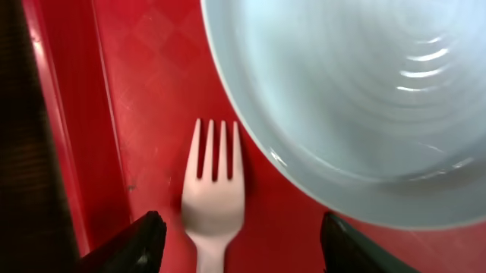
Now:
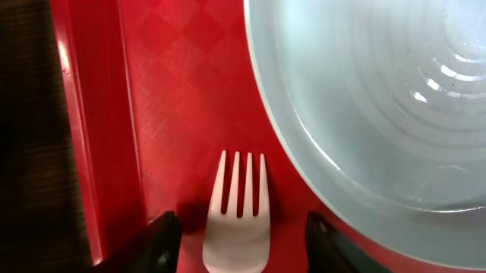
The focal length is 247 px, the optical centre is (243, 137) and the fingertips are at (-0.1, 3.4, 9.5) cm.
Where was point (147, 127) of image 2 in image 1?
[123, 98]
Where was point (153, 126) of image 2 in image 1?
[128, 96]
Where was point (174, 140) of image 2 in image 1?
[149, 110]
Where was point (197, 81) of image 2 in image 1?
[169, 53]
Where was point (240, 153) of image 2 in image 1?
[214, 121]
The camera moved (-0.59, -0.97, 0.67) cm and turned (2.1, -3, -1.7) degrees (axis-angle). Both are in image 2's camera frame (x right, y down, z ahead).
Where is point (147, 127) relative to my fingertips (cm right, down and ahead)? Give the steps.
Same point in image 1: (123, 98)
Lens distortion: small
With the camera's turn undone = (123, 98) rotated by (-2.1, 3, 1.7) degrees = (140, 105)
Parallax in y = 105 − 127 = -22 px
Pixels from centre = 105 − 137 = -32 px
Depth = (focal length × move down − pixels from centre × move ahead) ÷ parallax = (247 × (-0.97) − (-32) × 0.67) ÷ (-22) = (-239.59 − (-21.44)) ÷ (-22) = -218.15 ÷ (-22) = 9.9 cm
Right of the camera = (x − centre x) × depth ÷ focal length = (147 − 243) × 9.9 ÷ 247 = -3.8 cm
Down from the camera = (y − centre y) × depth ÷ focal length = (127 − 137) × 9.9 ÷ 247 = -0.4 cm
Offset = (right, down, depth) − fingertips = (-3.8, -0.4, 9.9) − (-0.1, 3.4, 9.5) = (-3.7, -3.8, 0.4) cm
Is that point where the fingertips would close? no
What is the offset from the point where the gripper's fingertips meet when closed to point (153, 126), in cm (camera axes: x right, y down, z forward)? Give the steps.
Same point in image 1: (128, 96)
Lens distortion: small
With the camera's turn undone = (128, 96) rotated by (-2.1, 3, 1.7) degrees = (145, 103)
Parallax in y = 103 − 126 = -23 px
Pixels from centre = 103 − 137 = -34 px
Depth = (focal length × move down − pixels from centre × move ahead) ÷ parallax = (247 × (-0.97) − (-34) × 0.67) ÷ (-23) = (-239.59 − (-22.78)) ÷ (-23) = -216.81 ÷ (-23) = 9.4 cm
Right of the camera = (x − centre x) × depth ÷ focal length = (153 − 243) × 9.4 ÷ 247 = -3.4 cm
Down from the camera = (y − centre y) × depth ÷ focal length = (126 − 137) × 9.4 ÷ 247 = -0.4 cm
Offset = (right, down, depth) − fingertips = (-3.4, -0.4, 9.4) − (-0.1, 3.4, 9.5) = (-3.3, -3.8, -0.1) cm
Is that point where the fingertips would close? no
